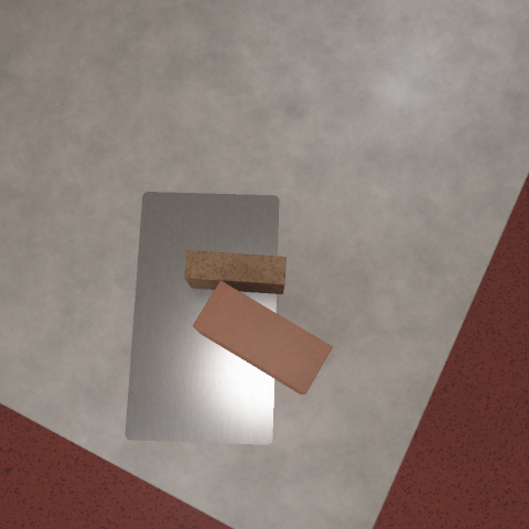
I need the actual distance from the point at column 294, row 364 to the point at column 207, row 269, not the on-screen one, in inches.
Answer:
6.9
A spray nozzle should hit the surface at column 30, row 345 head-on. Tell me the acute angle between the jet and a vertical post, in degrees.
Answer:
0
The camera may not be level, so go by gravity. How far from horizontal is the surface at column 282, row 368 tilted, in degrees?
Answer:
0
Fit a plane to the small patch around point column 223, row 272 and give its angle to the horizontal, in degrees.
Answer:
0
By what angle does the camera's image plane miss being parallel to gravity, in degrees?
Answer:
78
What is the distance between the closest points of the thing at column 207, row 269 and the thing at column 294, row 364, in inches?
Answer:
0.2
